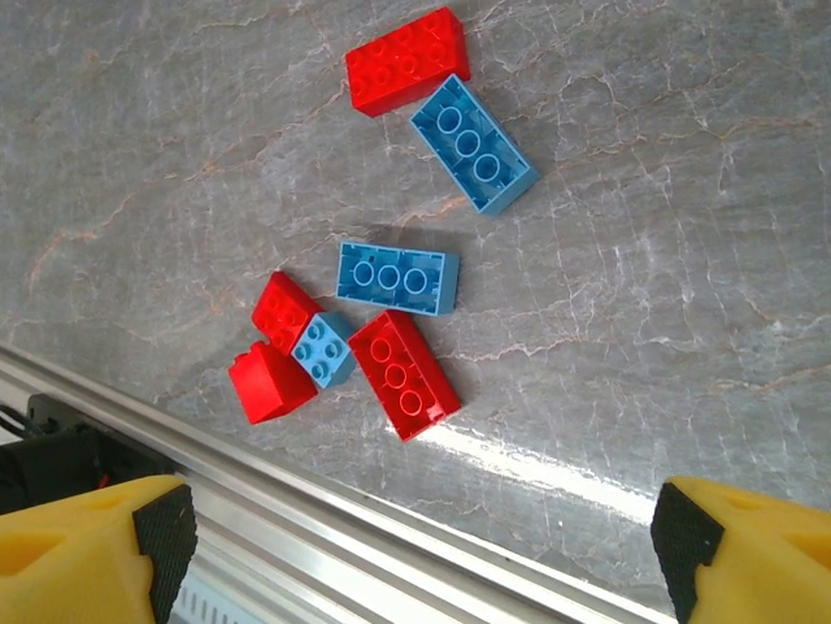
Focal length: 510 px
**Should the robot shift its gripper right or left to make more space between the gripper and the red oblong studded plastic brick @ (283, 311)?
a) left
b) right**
b) right

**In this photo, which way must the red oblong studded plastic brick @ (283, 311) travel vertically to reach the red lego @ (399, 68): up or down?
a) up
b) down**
a) up

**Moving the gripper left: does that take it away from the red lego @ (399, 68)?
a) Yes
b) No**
b) No

